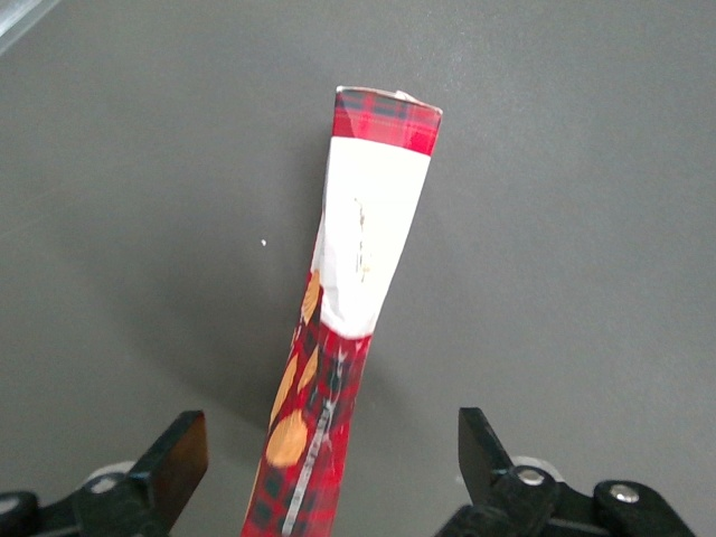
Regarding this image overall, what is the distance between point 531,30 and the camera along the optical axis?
9.89 inches

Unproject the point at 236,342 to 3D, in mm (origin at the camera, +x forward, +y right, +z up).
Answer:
(286, -82, -45)

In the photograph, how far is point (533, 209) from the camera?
10.63 inches

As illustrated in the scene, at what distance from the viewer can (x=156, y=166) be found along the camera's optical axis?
0.27 metres

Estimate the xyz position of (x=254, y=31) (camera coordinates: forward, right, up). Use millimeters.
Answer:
(251, -62, 141)

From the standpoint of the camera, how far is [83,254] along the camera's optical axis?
0.904 feet

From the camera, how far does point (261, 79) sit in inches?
10.07

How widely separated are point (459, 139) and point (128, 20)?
20.5cm

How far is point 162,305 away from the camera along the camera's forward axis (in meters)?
0.28

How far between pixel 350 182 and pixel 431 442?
20.9 centimetres

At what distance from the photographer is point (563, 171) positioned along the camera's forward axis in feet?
0.87

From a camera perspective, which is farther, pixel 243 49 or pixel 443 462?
pixel 443 462

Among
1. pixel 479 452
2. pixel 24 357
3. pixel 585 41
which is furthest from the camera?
pixel 24 357

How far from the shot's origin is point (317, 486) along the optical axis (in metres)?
0.18

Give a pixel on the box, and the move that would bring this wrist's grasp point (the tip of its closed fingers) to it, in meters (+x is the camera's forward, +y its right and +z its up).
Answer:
(369,224), offset (0.005, 0.015, 0.072)

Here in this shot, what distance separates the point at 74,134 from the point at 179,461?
229 millimetres

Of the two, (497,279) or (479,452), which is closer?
(479,452)

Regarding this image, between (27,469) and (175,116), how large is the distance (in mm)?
267
